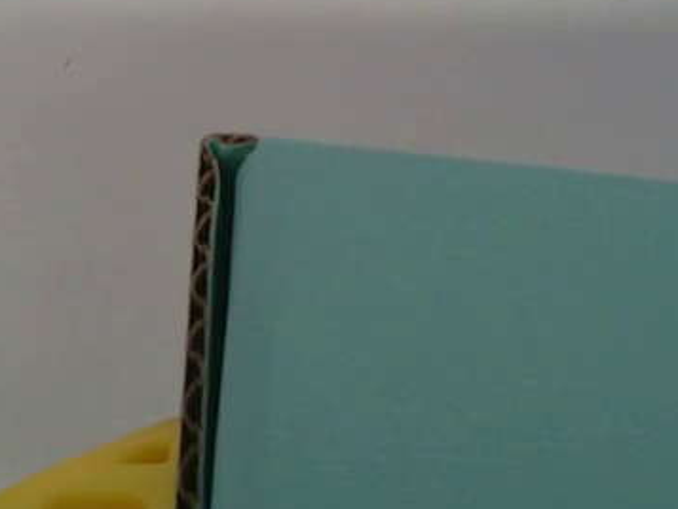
### please estimate depth for the panel seen at (519, 413)
About 5.5 centimetres.

### The surface at (659, 103) — depth?
About 26.3 centimetres.

### Which one is farther, camera-wise: the surface at (437, 143) or the surface at (63, 12)?
The surface at (437, 143).

### From this vantage point, how far off is the surface at (610, 71)?
About 25.9 centimetres.

